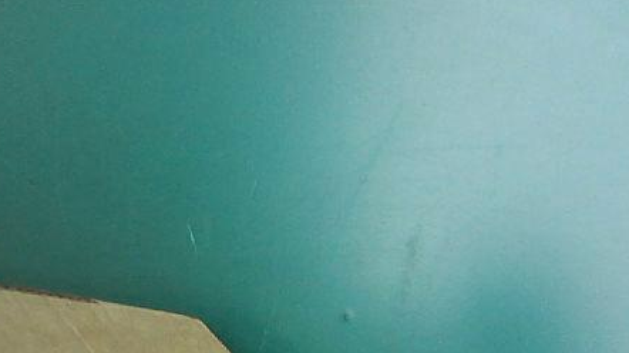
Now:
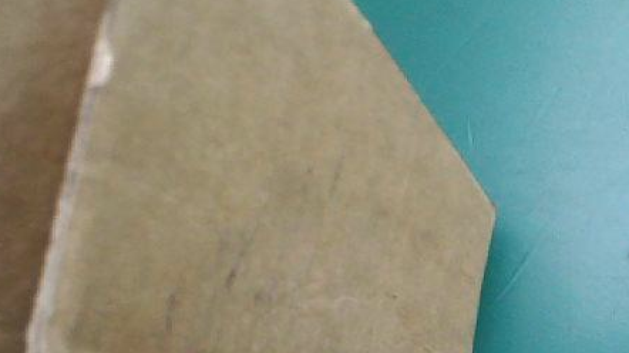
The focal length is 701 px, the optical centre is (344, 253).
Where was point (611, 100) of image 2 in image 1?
[299, 184]
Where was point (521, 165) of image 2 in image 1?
[240, 255]
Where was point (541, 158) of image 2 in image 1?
[255, 246]
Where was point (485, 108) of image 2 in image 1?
[199, 209]
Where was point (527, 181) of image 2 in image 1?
[248, 268]
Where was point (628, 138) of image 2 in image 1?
[320, 215]
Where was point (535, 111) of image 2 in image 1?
[241, 204]
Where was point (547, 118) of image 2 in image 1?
[252, 209]
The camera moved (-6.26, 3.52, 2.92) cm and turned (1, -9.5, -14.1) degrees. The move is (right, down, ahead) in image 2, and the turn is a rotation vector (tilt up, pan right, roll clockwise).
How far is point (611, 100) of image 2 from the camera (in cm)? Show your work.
Match in image 1: (299, 184)
Lens distortion: small
Corrected for the turn = (299, 184) rotated by (-1, 9.5, 14.1) degrees = (431, 201)
Disparity in x = 431 - 611 = -180 px
Pixels from centre = 431 - 344 = 87 px
Depth = (focal length × move right - pixels from centre × move ahead) / disparity = (701 × (-6.26) - 87 × 2.92) / (-180) = (-4388.26 - 254.04) / (-180) = -4642.3 / (-180) = 25.8 cm
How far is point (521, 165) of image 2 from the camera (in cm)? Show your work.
Match in image 1: (240, 255)
Lens distortion: small
Corrected for the turn = (240, 255) rotated by (-1, 9.5, 14.1) degrees = (357, 256)
Disparity in x = 357 - 521 = -164 px
Pixels from centre = 357 - 344 = 13 px
Depth = (focal length × move right - pixels from centre × move ahead) / disparity = (701 × (-6.26) - 13 × 2.92) / (-164) = (-4388.26 - 37.96) / (-164) = -4426.22 / (-164) = 27.0 cm
